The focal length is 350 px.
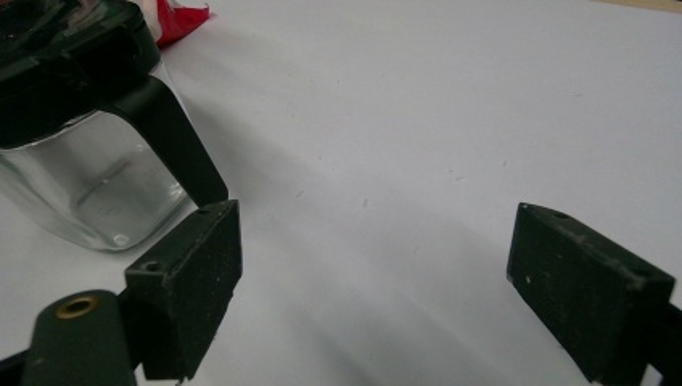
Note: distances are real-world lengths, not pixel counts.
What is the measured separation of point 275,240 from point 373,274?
4.8 cm

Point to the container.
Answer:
(89, 176)

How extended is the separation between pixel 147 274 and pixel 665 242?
18.2cm

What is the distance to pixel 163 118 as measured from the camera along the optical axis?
12.1 cm

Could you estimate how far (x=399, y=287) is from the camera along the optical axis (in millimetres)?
137

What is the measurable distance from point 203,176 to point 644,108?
239 millimetres

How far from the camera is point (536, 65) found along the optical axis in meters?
0.24

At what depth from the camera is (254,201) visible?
0.584ft

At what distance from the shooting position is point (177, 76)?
0.927 ft

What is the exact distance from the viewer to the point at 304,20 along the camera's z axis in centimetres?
33.8

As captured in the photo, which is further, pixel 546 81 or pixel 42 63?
pixel 546 81

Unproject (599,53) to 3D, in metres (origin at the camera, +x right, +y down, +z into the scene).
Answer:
(0.182, -0.098, 0.244)

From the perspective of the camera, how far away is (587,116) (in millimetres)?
198

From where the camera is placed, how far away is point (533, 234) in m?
0.09

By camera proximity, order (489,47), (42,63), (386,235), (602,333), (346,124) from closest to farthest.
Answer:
(602,333) < (42,63) < (386,235) < (346,124) < (489,47)

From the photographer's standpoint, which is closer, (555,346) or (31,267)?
(555,346)

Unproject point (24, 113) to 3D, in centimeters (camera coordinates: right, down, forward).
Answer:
(-9.9, -2.5, 10.9)

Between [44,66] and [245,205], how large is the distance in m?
0.09
